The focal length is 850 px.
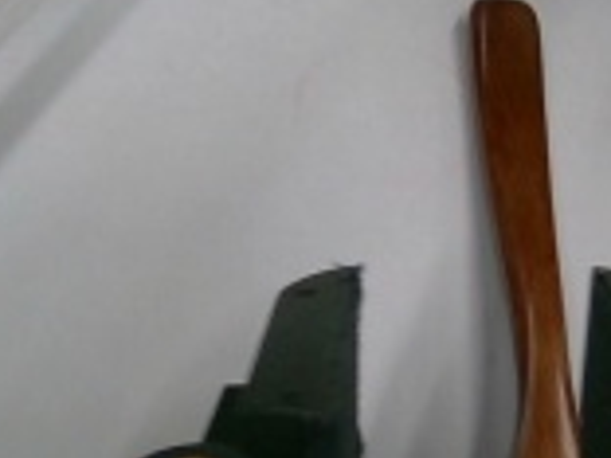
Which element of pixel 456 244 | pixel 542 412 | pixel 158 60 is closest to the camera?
pixel 542 412

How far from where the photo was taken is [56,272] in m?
0.154

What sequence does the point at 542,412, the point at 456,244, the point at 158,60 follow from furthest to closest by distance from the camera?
the point at 158,60 → the point at 456,244 → the point at 542,412

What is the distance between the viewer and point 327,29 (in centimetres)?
19.4

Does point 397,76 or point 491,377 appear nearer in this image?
point 491,377

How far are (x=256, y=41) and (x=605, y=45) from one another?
0.081 m

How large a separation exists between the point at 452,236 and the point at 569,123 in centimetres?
4.3

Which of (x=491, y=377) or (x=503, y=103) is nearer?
(x=491, y=377)

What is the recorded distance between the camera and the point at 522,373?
0.475 feet

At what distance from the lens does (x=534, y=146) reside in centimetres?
17.2

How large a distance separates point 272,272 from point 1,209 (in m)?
0.050

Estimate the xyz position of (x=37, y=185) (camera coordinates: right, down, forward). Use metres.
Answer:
(-0.049, -0.008, 0.165)

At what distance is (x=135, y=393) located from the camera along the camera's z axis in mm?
142

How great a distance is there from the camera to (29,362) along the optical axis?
5.68 inches

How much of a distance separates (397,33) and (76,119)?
73mm

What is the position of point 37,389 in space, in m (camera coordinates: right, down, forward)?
(-0.043, 0.026, 0.142)

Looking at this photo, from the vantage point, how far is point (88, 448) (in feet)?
0.447

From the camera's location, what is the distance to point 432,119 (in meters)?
0.181

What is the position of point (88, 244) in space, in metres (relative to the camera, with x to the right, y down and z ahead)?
(-0.039, 0.003, 0.158)

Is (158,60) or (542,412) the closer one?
(542,412)

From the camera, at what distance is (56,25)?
189 millimetres

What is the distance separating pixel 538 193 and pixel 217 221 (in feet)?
0.205

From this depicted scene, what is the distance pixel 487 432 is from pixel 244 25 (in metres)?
0.104
